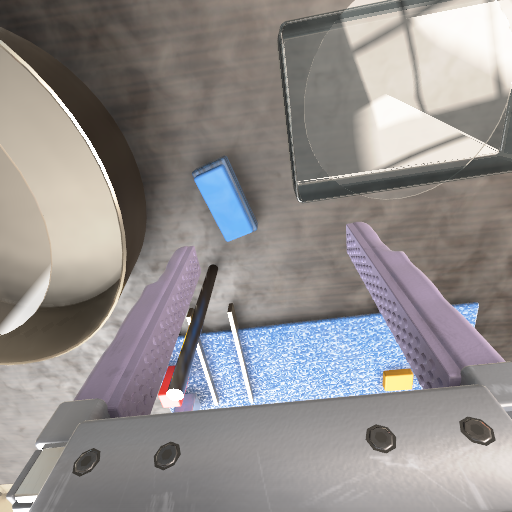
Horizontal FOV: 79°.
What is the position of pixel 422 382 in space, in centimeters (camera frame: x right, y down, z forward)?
(4.7, 3.6, 8.7)

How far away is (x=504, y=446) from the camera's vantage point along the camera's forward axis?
0.05 meters

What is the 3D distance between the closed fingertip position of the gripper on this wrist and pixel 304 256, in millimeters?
324

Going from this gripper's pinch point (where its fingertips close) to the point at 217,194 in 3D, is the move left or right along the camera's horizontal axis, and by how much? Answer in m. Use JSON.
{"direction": "left", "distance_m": 0.058}

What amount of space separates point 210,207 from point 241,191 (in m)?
0.05

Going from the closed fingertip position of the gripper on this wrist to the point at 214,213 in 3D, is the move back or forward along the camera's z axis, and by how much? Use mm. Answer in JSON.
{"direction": "forward", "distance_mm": 243}

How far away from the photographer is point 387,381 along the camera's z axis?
564mm

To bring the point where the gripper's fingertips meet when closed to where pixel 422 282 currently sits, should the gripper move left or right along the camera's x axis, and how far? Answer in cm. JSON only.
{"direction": "right", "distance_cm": 4.8}

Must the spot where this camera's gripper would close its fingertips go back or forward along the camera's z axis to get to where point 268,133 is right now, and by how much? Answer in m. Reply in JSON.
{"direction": "forward", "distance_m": 0.237}

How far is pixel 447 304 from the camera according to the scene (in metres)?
0.09

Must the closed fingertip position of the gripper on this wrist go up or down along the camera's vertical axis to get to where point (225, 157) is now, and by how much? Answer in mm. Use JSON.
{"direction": "up", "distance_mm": 125}

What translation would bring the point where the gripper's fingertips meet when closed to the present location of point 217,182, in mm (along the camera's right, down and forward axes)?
(-57, -90, 225)

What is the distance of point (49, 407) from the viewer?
661 millimetres

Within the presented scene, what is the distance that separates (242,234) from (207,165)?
0.10 metres

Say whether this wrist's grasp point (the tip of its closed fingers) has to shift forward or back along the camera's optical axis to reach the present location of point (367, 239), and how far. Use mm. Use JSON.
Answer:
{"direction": "back", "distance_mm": 29}

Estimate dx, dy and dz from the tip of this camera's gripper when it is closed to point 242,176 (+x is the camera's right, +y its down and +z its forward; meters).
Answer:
(-0.027, -0.107, 0.263)

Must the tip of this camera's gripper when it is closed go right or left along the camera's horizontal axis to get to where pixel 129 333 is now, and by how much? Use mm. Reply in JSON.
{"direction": "left", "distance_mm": 51}

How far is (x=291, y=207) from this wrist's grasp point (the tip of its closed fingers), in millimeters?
293

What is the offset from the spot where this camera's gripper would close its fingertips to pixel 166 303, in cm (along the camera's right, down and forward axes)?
(-4.3, 2.2, -4.8)

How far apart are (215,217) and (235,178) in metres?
0.06
